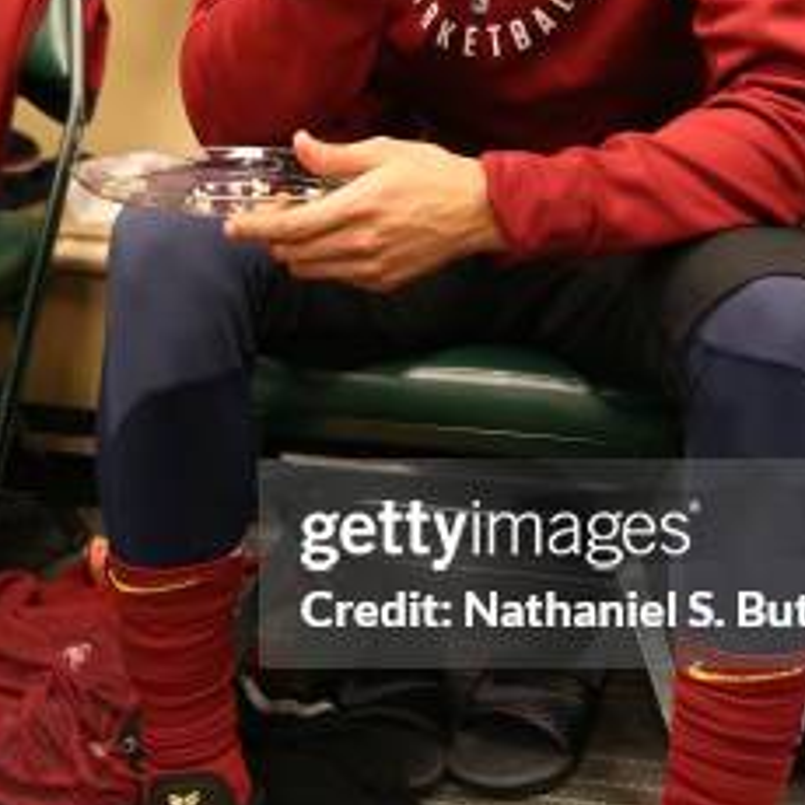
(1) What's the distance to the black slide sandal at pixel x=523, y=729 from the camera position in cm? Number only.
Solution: 177
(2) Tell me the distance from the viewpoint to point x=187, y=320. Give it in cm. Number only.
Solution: 142
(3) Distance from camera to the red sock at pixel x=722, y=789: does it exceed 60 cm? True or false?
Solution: true
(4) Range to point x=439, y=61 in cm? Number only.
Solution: 157
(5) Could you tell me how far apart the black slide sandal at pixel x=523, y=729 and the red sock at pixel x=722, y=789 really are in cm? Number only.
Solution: 44
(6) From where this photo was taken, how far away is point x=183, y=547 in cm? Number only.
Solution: 144
